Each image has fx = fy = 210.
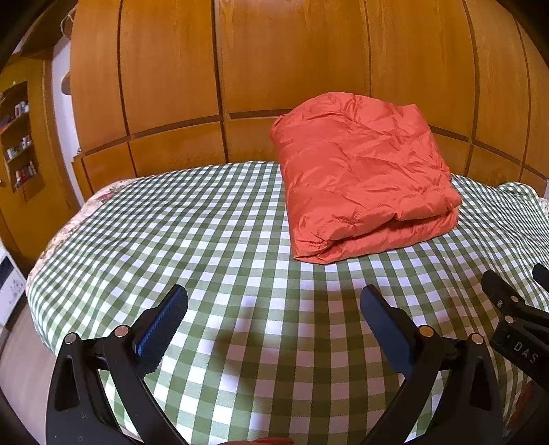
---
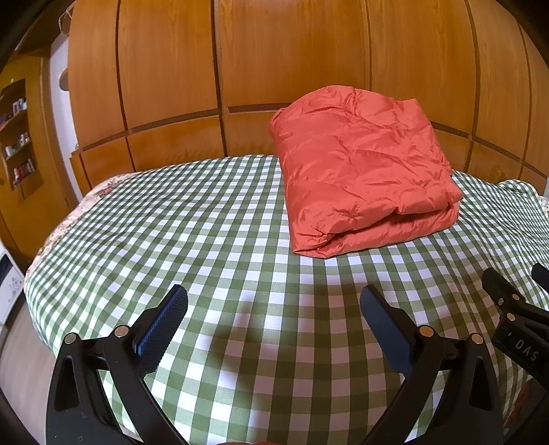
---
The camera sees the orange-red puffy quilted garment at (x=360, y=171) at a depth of 21.3 cm.
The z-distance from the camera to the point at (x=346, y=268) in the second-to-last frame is 22.8 cm.
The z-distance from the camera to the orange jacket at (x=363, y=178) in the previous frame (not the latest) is 21.7 cm.
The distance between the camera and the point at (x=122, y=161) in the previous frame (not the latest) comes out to 61.9 cm.
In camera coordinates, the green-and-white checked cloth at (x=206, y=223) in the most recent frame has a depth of 30.2 cm.
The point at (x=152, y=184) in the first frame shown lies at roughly 49.0 cm from the camera.
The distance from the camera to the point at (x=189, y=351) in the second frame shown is 14.6 cm.
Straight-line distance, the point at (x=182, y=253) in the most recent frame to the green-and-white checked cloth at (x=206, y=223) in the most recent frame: 6.6 cm.
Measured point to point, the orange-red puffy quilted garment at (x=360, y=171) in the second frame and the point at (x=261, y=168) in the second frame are 28.6 cm apart.
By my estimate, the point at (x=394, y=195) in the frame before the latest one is 19.6 cm from the camera.
